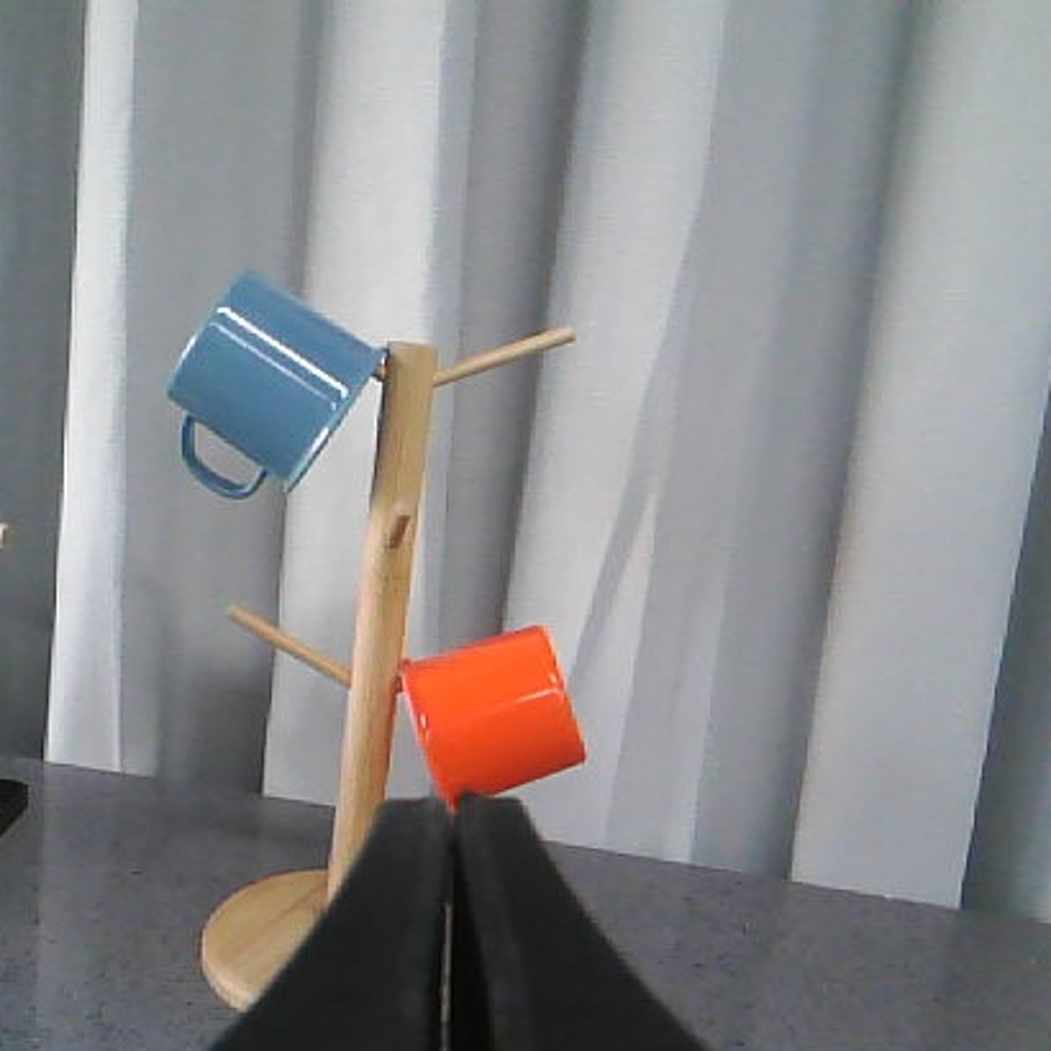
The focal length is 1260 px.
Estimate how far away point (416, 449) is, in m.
0.524
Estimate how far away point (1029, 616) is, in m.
0.688
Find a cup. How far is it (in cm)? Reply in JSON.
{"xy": [267, 372], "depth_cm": 50.6}
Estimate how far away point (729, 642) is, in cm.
70.6
